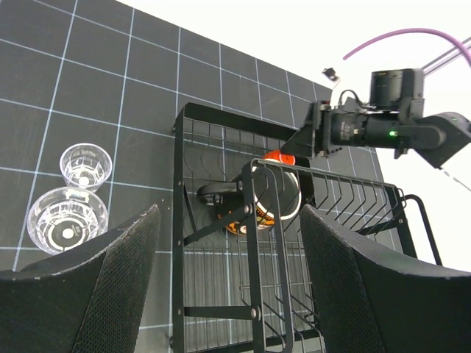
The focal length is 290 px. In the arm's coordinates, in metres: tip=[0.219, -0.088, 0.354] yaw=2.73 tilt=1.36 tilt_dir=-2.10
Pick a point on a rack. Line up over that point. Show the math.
Rack: at (259, 292)
Where the gripper would land: (115, 279)
Gap right in the picture ≈ 0.089 m
Gap up in the picture ≈ -0.029 m
Picture right, in the arm's axes = (cos(yaw), sin(yaw)) = (cos(2.73), sin(2.73)) = (-0.916, 0.400)
Picture up, in the arm's axes = (-sin(yaw), cos(yaw)) = (-0.400, -0.916)
Move = gap right × picture right + gap up × picture up = 0.089 × (-0.916, 0.400) + (-0.029) × (-0.400, -0.916) = (-0.070, 0.062) m
New position = tip + move = (0.219, -0.088) + (-0.070, 0.062) = (0.149, -0.026) m
Length of the move = √((-0.070)² + 0.062²) = 0.094 m
Lined up already (within 0.02 m)? 0.094 ≥ 0.02, so no
